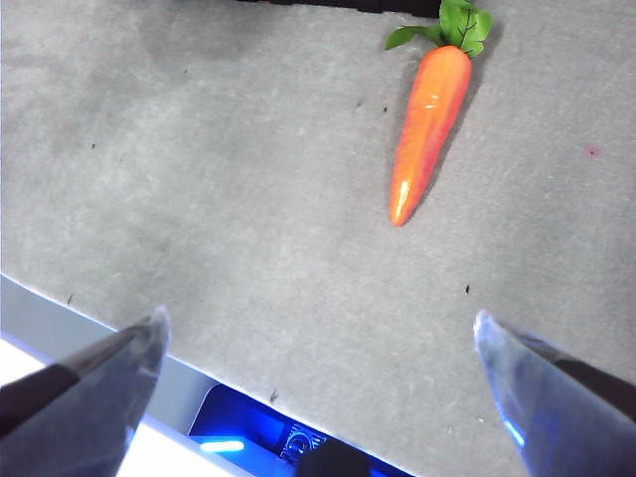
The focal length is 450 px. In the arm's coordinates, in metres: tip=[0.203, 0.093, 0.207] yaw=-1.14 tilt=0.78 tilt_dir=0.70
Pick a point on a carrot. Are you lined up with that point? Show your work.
Carrot: at (440, 84)
Going straight down, the gripper lands at: (394, 376)
Error right in the picture ≈ 0.048 m
Error up in the picture ≈ 0.202 m
Picture right, in the arm's axes = (cos(yaw), sin(yaw)) = (cos(-1.14), sin(-1.14)) = (0.418, -0.909)
Picture up, in the arm's axes = (-sin(yaw), cos(yaw)) = (0.909, 0.418)
Move = error right * picture right + error up * picture up = 0.048 * (0.418, -0.909) + 0.202 * (0.909, 0.418) = (0.204, 0.041) m
Goal = tip + move = (0.203, 0.093) + (0.204, 0.041) = (0.407, 0.134) m
Length of the move = sqrt(0.204^2 + 0.041^2) = 0.208 m
Lined up (within 0.02 m)? 0.208 >= 0.02, so no
